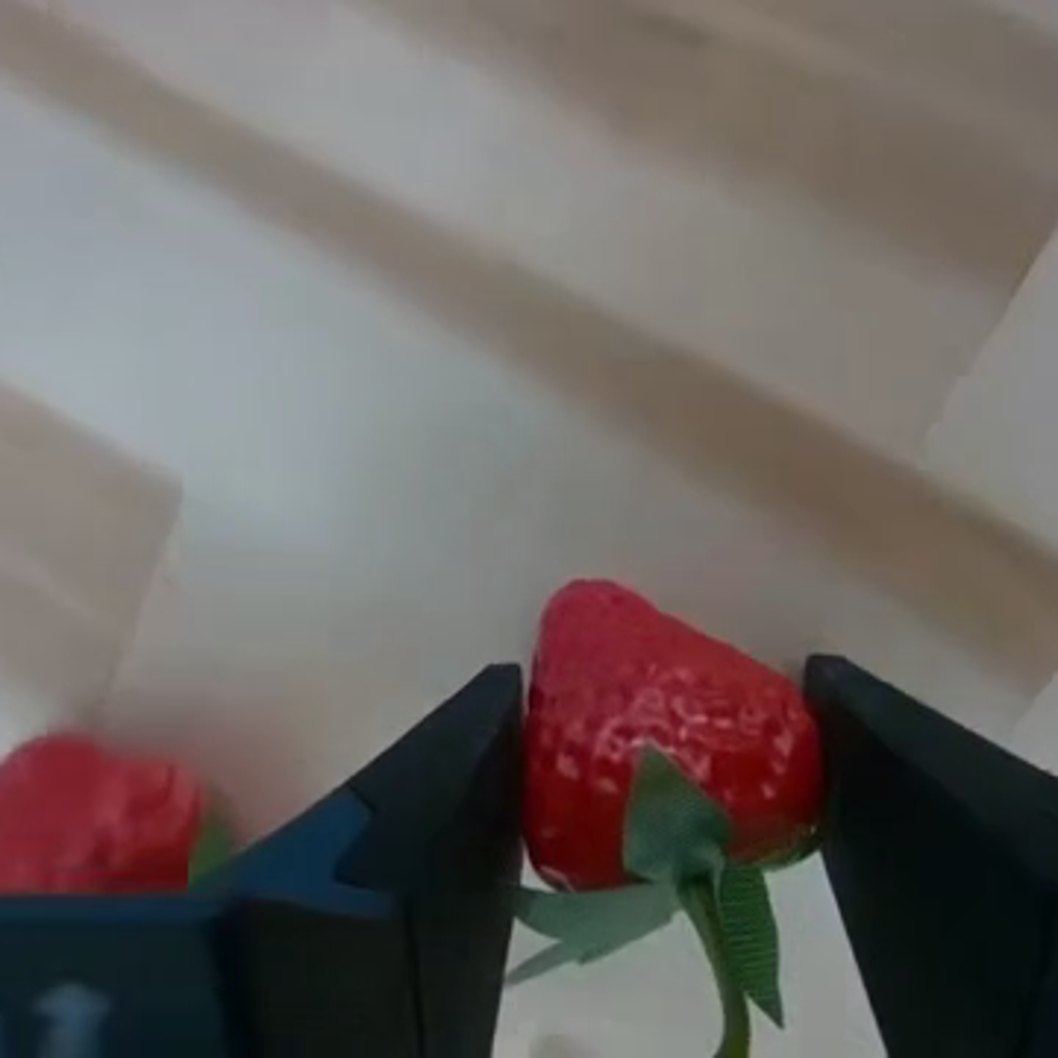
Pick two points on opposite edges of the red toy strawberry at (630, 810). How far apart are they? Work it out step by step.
True span ~ 2.8 cm
Endpoints: (526, 790), (808, 846)
Span in pixels = sqrt((808 - 526)**2 + (846 - 790)**2) = 288 px
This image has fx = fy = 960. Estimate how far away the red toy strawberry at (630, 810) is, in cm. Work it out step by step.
Depth = focal length * true span / span in pixels = 960 * 2.8 / 288 = 9.3 cm
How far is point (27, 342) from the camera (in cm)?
11.6
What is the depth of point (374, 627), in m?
0.12
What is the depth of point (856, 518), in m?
0.10
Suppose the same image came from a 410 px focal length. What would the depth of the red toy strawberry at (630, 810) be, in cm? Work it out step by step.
Depth = focal length * true span / span in pixels = 410 * 2.8 / 288 = 4.0 cm
